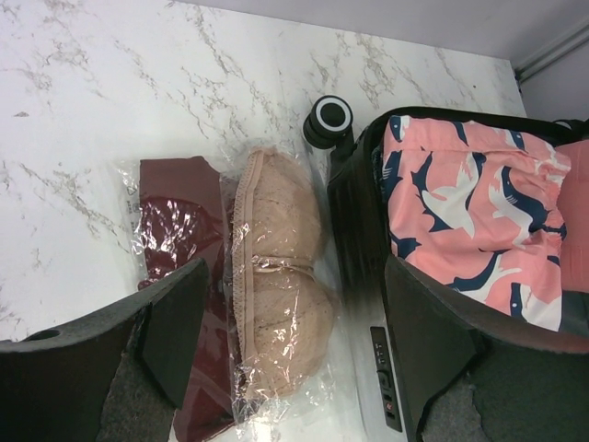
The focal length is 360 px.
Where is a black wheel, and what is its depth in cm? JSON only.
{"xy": [329, 119], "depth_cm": 45.2}
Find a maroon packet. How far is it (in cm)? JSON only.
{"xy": [179, 189], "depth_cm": 36.8}
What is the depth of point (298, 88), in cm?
50.4
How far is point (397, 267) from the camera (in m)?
0.132
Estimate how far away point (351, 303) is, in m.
0.417
